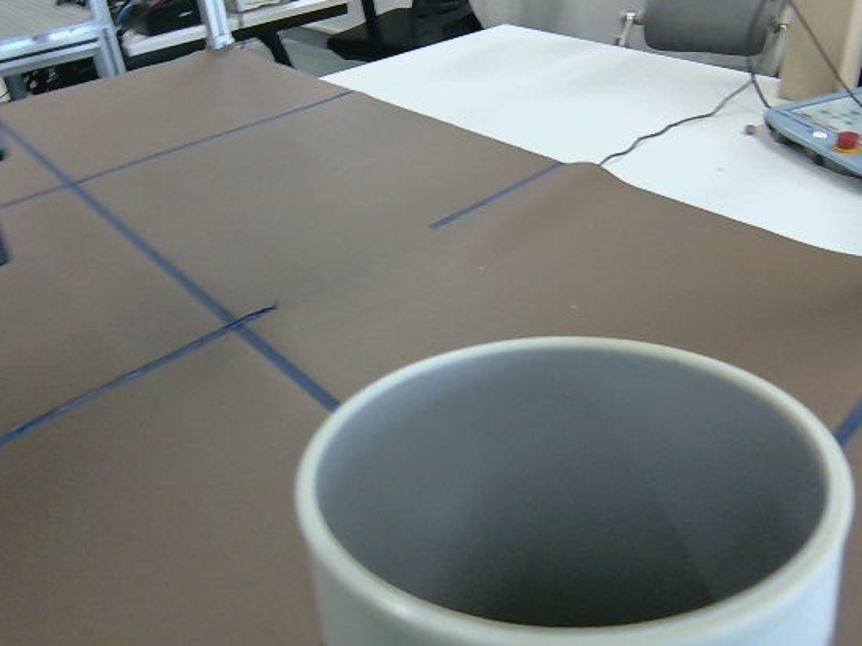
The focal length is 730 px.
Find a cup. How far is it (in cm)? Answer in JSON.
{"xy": [529, 492], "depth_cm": 14.2}
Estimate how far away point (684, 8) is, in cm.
231.1
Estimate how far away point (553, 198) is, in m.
0.747
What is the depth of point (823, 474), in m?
0.113
